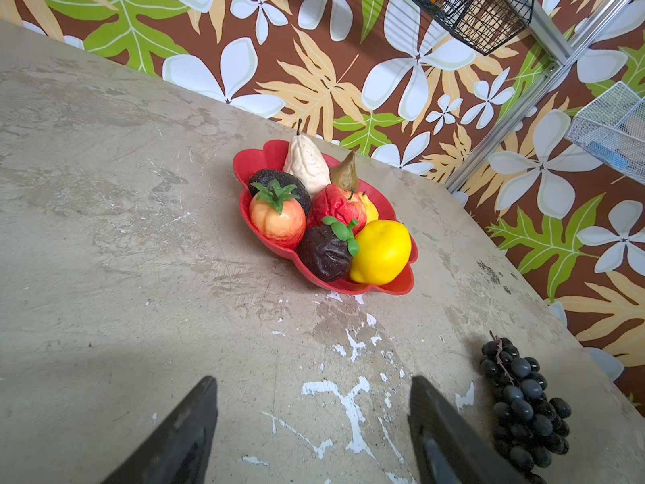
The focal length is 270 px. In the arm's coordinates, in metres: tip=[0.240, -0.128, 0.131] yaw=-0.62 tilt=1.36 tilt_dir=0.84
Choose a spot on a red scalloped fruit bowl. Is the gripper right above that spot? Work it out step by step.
Red scalloped fruit bowl: at (252, 160)
Spot straight below the gripper: (219, 479)
Error right in the picture ≈ -0.041 m (measured parallel to the ground, though from here the point appears right of the landing spot)
Error up in the picture ≈ 0.273 m
Picture right, in the arm's axes = (cos(yaw), sin(yaw)) = (cos(-0.62), sin(-0.62)) = (0.814, -0.581)
Picture up, in the arm's axes = (-sin(yaw), cos(yaw)) = (0.581, 0.814)
Move = error right × picture right + error up × picture up = -0.041 × (0.814, -0.581) + 0.273 × (0.581, 0.814) = (0.125, 0.246) m
New position = tip + move = (0.240, -0.128) + (0.125, 0.246) = (0.365, 0.118) m
Length of the move = √(0.125² + 0.246²) = 0.276 m
Lined up (within 0.02 m)? 0.276 ≥ 0.02, so no
